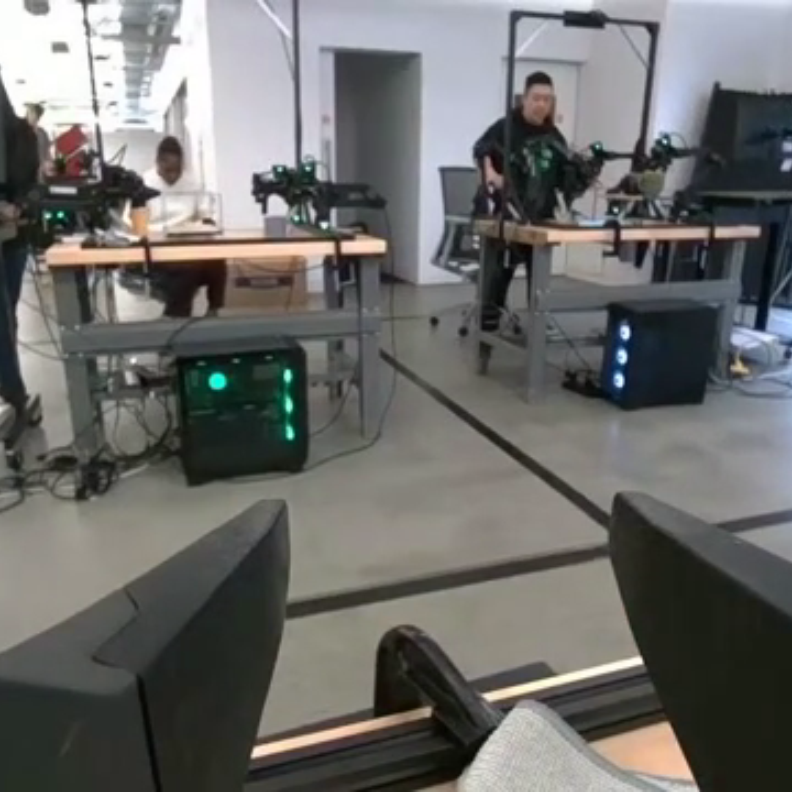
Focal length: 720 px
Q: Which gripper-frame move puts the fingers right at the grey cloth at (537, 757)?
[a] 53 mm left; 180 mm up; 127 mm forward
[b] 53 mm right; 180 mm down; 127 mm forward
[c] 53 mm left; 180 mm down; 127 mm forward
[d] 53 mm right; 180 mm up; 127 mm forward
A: [b] 53 mm right; 180 mm down; 127 mm forward
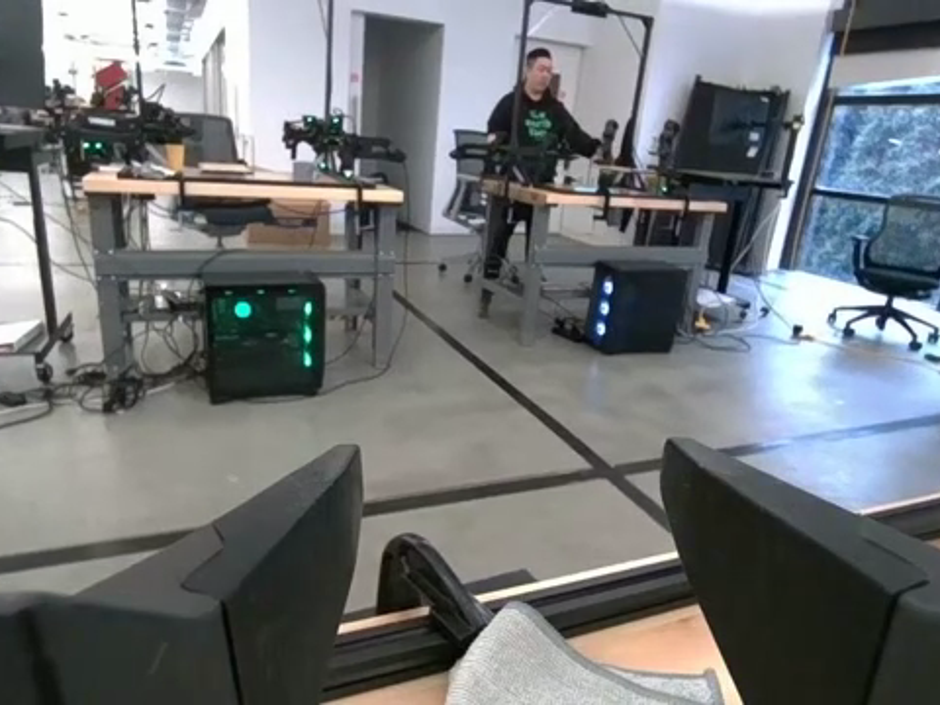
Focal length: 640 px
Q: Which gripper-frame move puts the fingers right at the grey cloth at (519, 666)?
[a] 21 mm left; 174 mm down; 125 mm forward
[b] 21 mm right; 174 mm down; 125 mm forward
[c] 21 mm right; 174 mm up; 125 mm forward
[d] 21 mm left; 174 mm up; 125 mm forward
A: [b] 21 mm right; 174 mm down; 125 mm forward
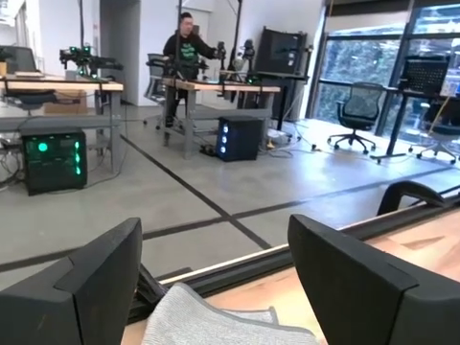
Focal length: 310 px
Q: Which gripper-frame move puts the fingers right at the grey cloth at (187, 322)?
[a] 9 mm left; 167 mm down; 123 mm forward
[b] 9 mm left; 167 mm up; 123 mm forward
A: [a] 9 mm left; 167 mm down; 123 mm forward
